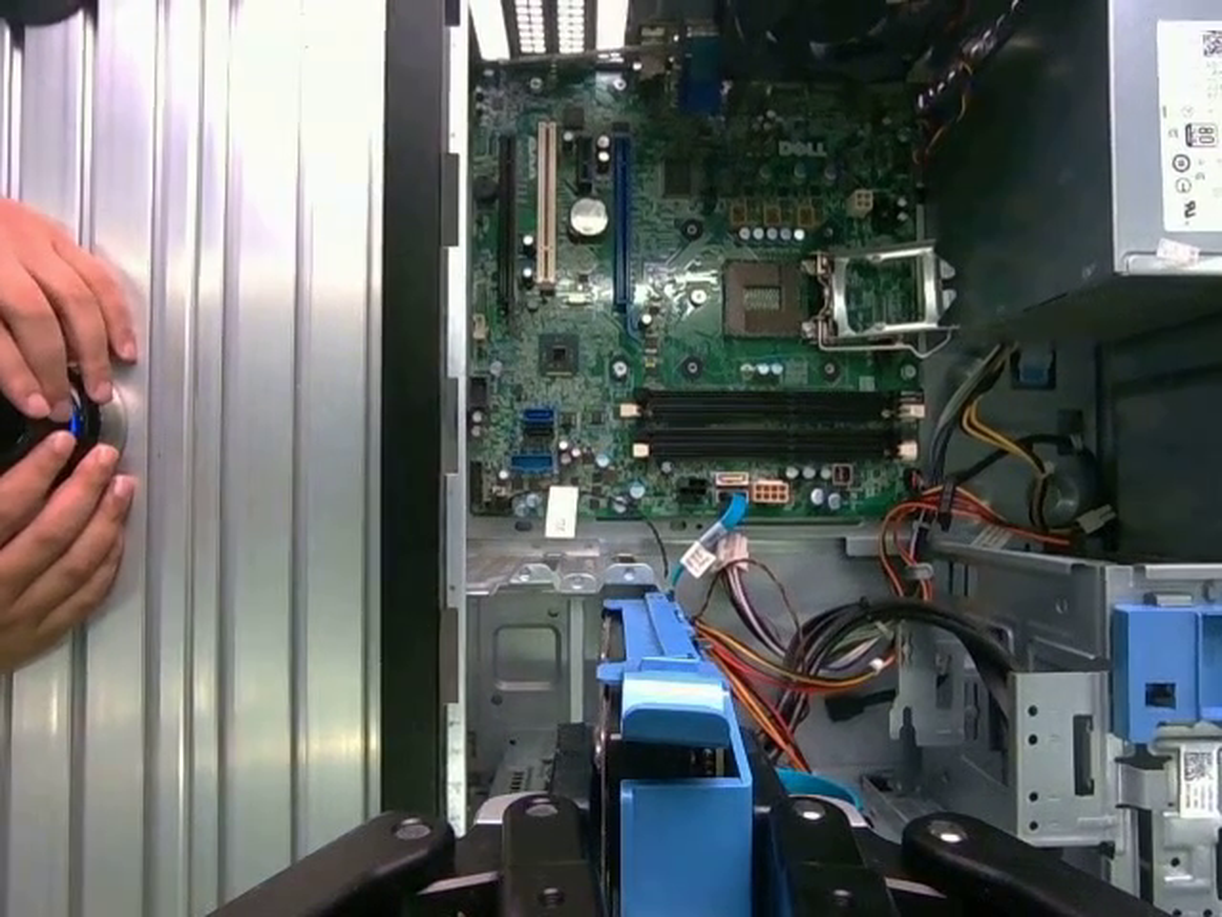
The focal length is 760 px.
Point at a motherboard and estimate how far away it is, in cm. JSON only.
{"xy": [659, 218], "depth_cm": 40.8}
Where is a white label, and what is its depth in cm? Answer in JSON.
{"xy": [562, 497], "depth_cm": 34.7}
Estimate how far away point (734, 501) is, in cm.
36.2
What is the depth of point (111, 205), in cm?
41.2
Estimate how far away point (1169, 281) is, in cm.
27.8
